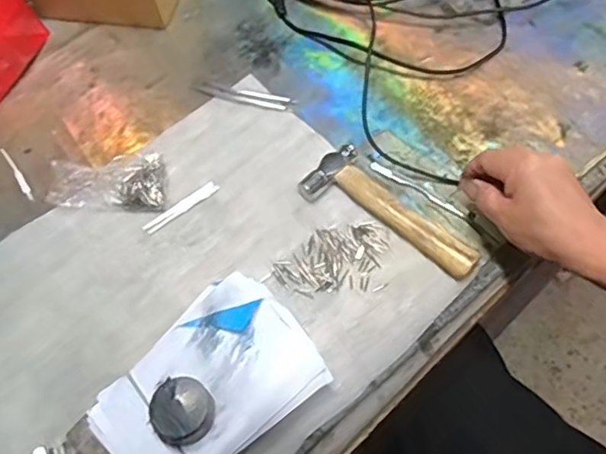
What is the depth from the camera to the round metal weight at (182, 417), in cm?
38.1
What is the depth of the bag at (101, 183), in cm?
50.9
